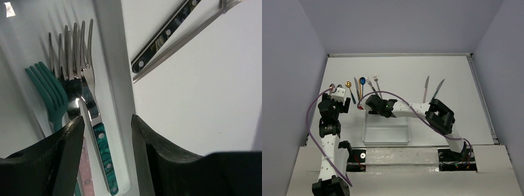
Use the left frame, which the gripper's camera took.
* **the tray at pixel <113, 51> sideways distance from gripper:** right: 0.5 centimeters
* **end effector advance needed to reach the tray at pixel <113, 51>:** 5.3 centimeters
